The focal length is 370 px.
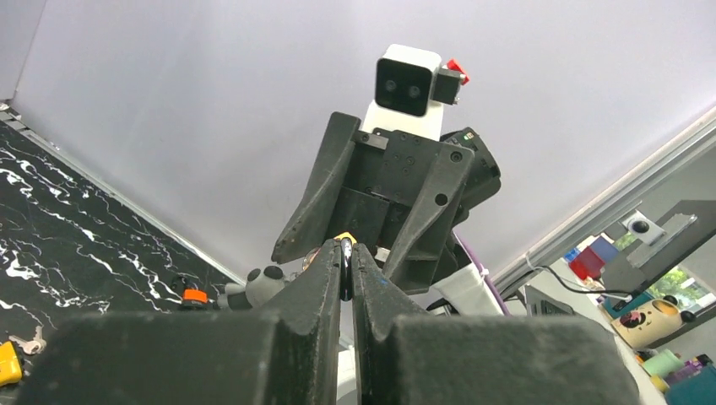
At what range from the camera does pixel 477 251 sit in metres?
0.77

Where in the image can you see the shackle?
(345, 270)

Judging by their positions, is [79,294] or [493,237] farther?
[493,237]

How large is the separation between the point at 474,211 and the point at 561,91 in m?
0.26

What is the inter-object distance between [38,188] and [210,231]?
31.6cm

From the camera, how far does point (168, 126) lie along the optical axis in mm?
728

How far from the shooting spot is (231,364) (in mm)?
31

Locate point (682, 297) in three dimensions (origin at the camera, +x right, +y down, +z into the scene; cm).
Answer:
(210.2, 58.0, 228.5)

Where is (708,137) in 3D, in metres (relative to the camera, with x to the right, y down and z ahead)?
(0.582, -0.112, 0.588)

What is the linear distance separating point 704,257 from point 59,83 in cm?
335.2

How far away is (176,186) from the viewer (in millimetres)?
786

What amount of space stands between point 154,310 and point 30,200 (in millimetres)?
289

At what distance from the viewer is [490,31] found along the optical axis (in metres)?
0.59

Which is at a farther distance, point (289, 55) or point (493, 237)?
point (493, 237)

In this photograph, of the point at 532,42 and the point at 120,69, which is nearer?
the point at 532,42

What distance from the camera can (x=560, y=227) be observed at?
0.72 meters

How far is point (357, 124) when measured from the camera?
259mm

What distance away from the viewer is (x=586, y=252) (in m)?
2.98
